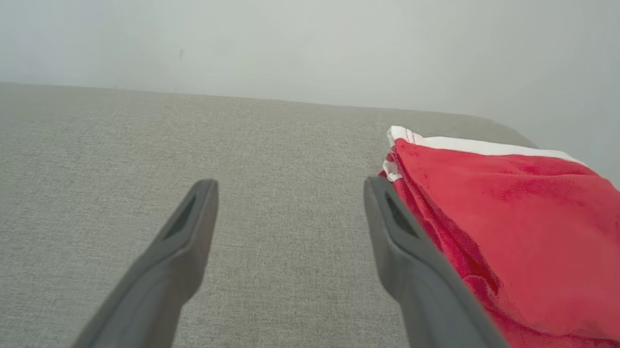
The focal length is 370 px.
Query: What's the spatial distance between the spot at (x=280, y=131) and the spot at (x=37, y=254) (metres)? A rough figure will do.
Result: My estimate is 0.24 m.
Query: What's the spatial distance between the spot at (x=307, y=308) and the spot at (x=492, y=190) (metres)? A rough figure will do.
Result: My estimate is 0.14 m.
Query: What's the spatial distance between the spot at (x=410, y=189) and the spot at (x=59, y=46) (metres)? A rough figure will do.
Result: My estimate is 0.62 m.
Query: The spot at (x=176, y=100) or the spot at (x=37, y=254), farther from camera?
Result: I'd go with the spot at (x=176, y=100).
